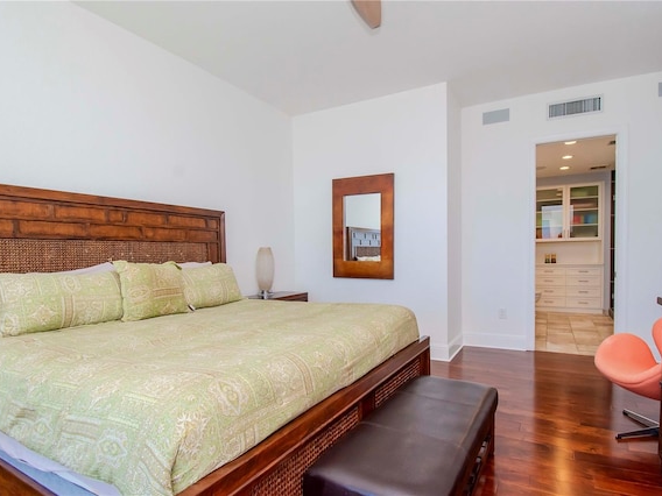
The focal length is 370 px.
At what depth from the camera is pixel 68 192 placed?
254 centimetres

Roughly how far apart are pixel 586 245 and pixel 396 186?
507cm

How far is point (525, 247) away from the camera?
4.20 m

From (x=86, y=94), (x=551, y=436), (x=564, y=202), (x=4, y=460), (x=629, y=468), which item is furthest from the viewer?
(x=564, y=202)

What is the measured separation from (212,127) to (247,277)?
1.59m

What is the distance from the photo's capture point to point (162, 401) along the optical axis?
1075 millimetres

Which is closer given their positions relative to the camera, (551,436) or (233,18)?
(551,436)

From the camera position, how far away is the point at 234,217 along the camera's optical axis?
4.00 m

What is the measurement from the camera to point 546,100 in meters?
4.11

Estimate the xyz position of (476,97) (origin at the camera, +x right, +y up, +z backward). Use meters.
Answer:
(1.68, 1.74, -4.25)

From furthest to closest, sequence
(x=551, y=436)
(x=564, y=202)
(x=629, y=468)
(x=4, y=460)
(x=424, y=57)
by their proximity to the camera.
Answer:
1. (x=564, y=202)
2. (x=424, y=57)
3. (x=551, y=436)
4. (x=629, y=468)
5. (x=4, y=460)

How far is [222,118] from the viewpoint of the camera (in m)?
3.86

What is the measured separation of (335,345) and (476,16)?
2.64 meters

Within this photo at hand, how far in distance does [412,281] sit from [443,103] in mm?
1947

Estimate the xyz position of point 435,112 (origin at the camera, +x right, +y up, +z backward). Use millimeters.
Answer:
(1123, 1457, -3967)

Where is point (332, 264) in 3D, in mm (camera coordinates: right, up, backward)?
(26, -211, -4646)

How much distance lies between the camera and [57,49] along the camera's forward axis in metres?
2.57

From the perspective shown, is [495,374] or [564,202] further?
[564,202]

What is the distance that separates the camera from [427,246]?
4045 millimetres

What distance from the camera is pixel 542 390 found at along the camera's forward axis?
3034 mm

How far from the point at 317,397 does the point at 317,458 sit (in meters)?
0.24

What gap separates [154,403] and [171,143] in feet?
9.12

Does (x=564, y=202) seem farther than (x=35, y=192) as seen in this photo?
Yes
